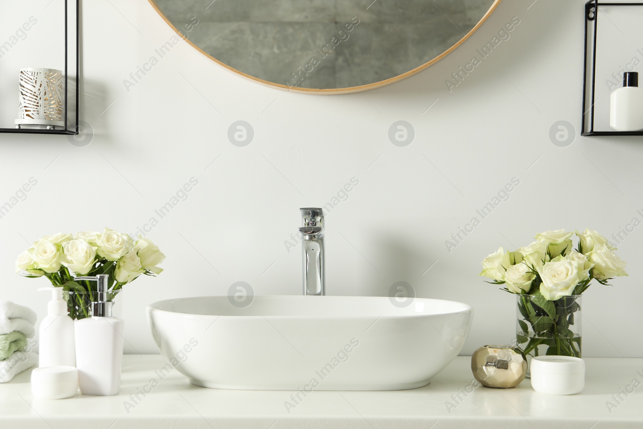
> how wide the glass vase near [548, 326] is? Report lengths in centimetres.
10.2 cm.
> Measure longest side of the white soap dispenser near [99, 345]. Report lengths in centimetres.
16.9 cm.
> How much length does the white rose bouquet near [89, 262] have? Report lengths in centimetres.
23.0 cm.
